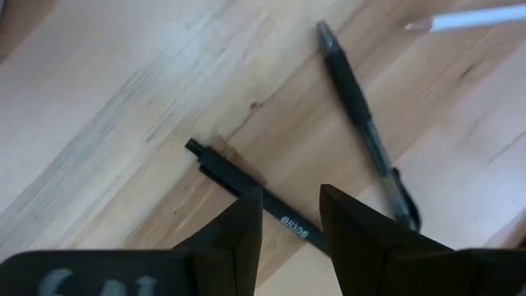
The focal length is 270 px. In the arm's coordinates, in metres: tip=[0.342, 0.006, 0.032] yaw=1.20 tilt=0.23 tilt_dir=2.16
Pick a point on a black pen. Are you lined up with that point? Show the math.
Black pen: at (228, 171)
Spot straight below the gripper: (274, 173)
Error right in the image ≈ -0.025 m
Error up in the image ≈ 0.003 m
Image right, in the arm's axes = (cos(yaw), sin(yaw)) = (cos(1.20), sin(1.20)) = (0.362, 0.932)
Image up, in the arm's axes = (-sin(yaw), cos(yaw)) = (-0.932, 0.362)
Move = error right × image right + error up × image up = -0.025 × (0.362, 0.932) + 0.003 × (-0.932, 0.362) = (-0.012, -0.022) m
Goal = tip + move = (0.342, 0.006) + (-0.012, -0.022) = (0.330, -0.016) m
Distance to move = √((-0.012)² + (-0.022)²) = 0.025 m
Lined up (within 0.02 m)? 0.025 ≥ 0.02, so no
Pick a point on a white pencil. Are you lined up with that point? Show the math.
White pencil: at (468, 20)
Spot straight below the gripper: (274, 173)
Error right in the image ≈ 0.101 m
Error up in the image ≈ 0.080 m
Image right, in the arm's axes = (cos(yaw), sin(yaw)) = (cos(1.20), sin(1.20)) = (0.362, 0.932)
Image up, in the arm's axes = (-sin(yaw), cos(yaw)) = (-0.932, 0.362)
Move = error right × image right + error up × image up = 0.101 × (0.362, 0.932) + 0.080 × (-0.932, 0.362) = (-0.038, 0.123) m
Goal = tip + move = (0.342, 0.006) + (-0.038, 0.123) = (0.304, 0.129) m
Distance to move = √((-0.038)² + 0.123²) = 0.129 m
Lined up (within 0.02 m)? 0.129 ≥ 0.02, so no
